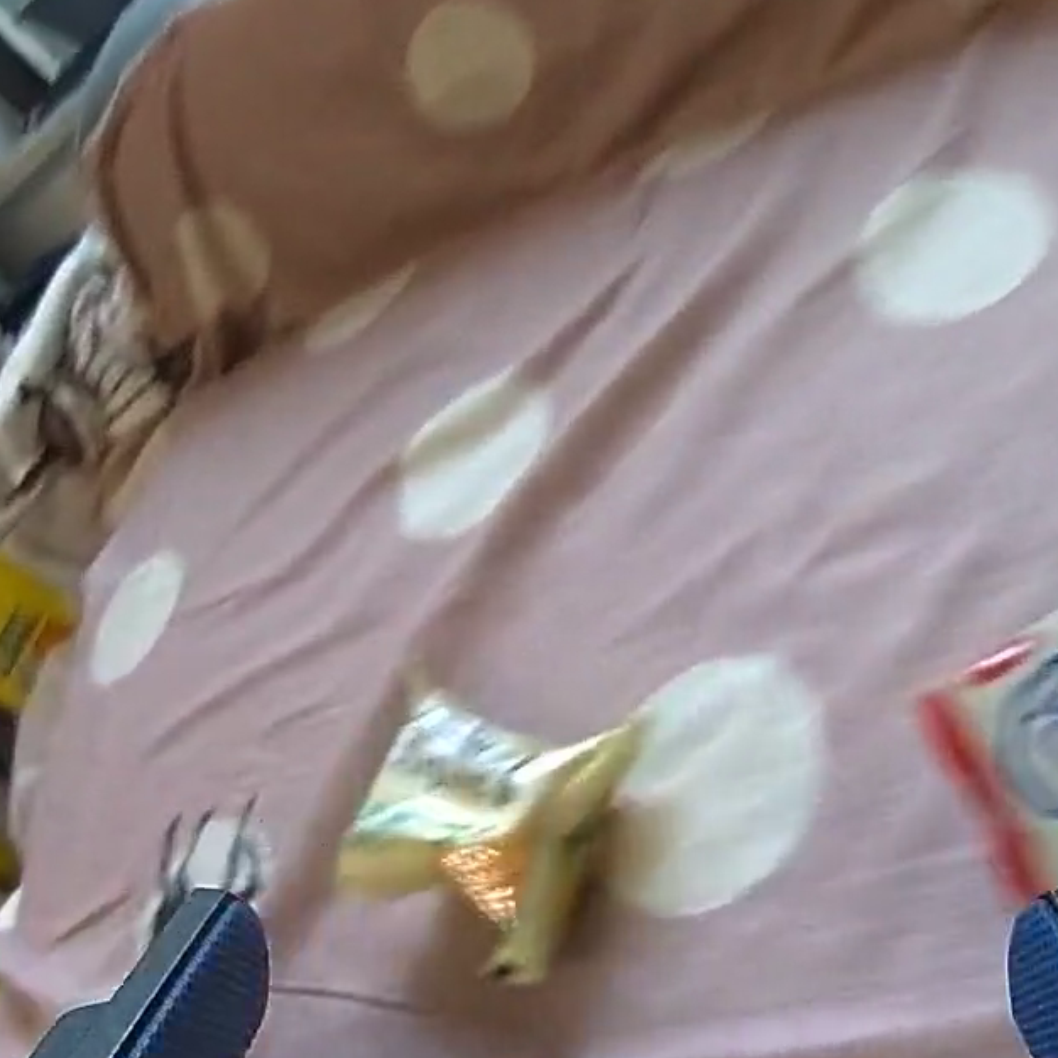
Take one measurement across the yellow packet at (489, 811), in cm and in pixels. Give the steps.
Real span ≈ 6.1 cm
Endpoints: (385, 762), (594, 862)
Span in the image = √((594 - 385)² + (862 - 762)²) = 232 px
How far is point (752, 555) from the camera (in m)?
0.295
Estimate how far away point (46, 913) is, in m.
0.380
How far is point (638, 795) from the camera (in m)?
0.276
